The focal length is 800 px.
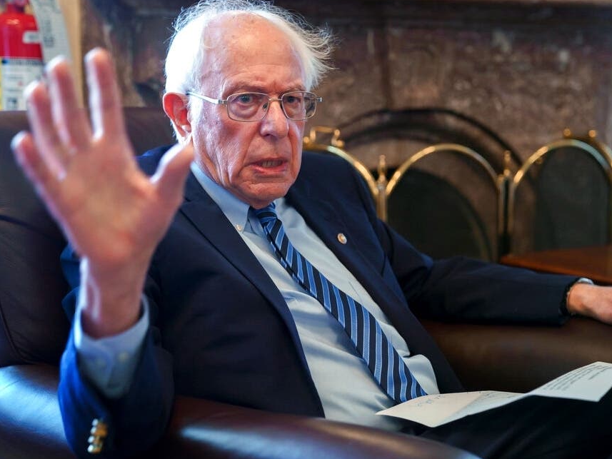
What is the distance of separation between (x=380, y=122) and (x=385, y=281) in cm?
126

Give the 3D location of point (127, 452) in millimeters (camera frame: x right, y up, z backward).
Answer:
(-204, -255, -912)

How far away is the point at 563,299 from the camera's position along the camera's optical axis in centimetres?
144

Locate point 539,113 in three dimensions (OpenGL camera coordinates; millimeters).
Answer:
(835, 414, -2861)

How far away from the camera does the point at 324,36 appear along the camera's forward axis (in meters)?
2.33

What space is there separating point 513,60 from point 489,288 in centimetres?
149

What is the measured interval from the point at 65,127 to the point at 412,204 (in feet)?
6.70

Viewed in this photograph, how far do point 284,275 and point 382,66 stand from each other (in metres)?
1.41

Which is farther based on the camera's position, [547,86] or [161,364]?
[547,86]

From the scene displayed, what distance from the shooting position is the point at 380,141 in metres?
2.67

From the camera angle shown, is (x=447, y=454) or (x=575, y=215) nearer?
(x=447, y=454)

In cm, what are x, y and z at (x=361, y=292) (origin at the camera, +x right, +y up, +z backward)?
(10, -11, -142)

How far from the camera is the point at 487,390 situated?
4.50ft

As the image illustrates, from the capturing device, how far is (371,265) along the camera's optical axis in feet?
4.85

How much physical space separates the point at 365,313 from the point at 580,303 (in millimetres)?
407

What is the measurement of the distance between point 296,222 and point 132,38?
1.00 m

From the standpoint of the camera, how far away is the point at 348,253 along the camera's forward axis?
4.76 feet

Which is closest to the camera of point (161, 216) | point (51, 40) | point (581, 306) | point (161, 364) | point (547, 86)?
point (161, 216)

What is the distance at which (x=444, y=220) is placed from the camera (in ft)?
9.06

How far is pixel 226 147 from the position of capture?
1.33 meters

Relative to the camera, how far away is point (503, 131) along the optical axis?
2.80 meters

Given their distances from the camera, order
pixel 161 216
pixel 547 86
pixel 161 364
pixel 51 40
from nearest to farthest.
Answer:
pixel 161 216 < pixel 161 364 < pixel 51 40 < pixel 547 86

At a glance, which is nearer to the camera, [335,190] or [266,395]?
[266,395]
